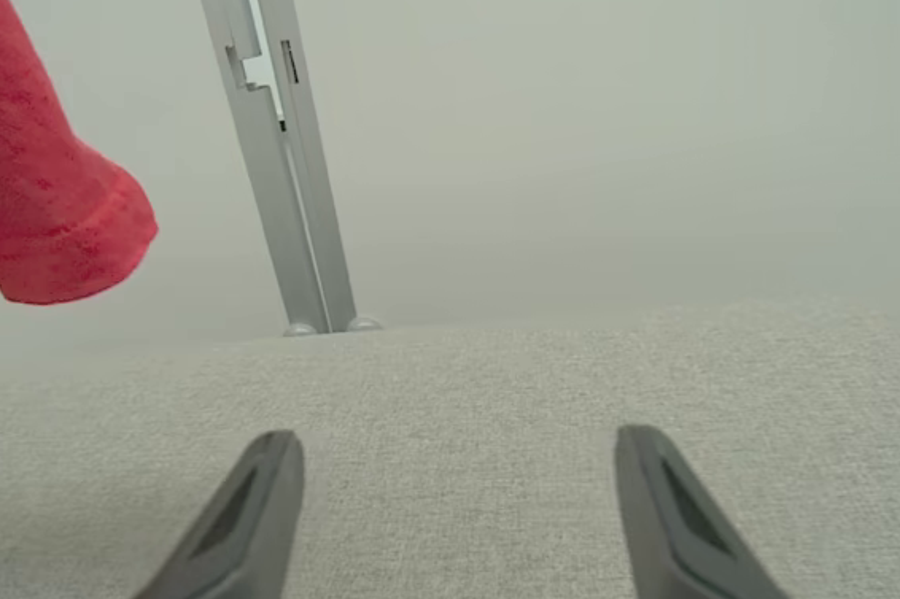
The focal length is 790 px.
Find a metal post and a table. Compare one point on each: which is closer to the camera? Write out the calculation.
Metal post: pixel (271, 140), depth ≈ 71.2 cm
Table: pixel (843, 537), depth ≈ 25.6 cm
Compare the depths: 25.6 < 71.2
Closer to the camera: table
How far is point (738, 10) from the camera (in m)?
0.61
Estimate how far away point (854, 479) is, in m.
0.28
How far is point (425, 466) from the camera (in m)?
0.32
